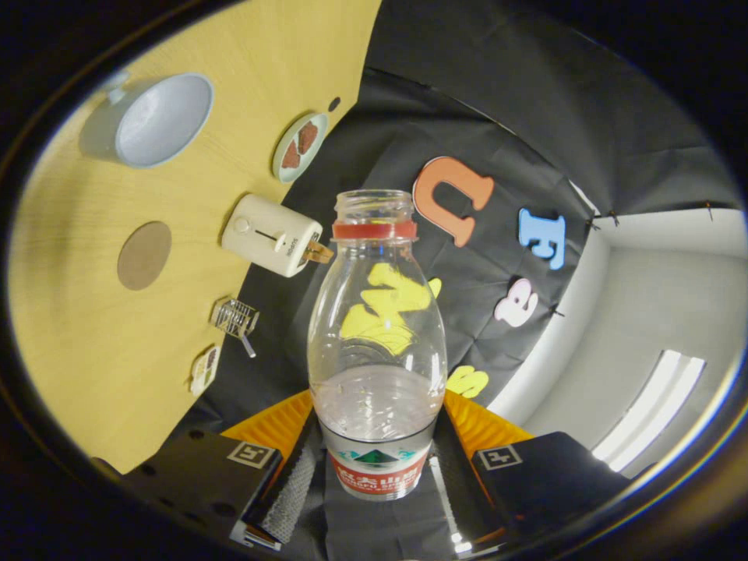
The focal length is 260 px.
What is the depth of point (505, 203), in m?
0.91
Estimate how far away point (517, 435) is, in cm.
7.5
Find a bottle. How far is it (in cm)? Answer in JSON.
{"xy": [376, 357], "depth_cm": 8.6}
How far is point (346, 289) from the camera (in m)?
0.09
